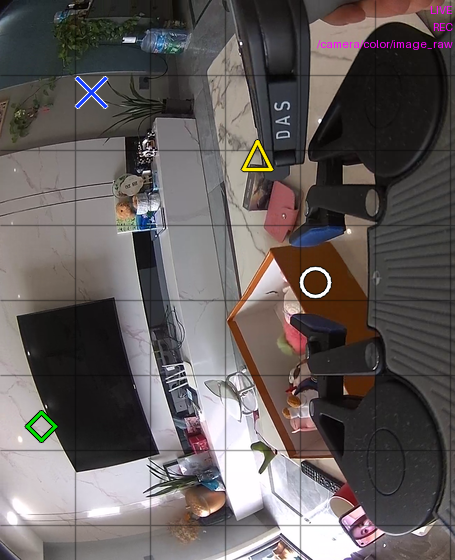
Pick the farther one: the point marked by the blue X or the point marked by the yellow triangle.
The point marked by the blue X is further.
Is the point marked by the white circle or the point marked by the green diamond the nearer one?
That would be the point marked by the white circle.
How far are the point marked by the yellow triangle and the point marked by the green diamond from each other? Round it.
Roughly 7 feet in a straight line.
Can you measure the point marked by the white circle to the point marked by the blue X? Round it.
I get 8 feet.
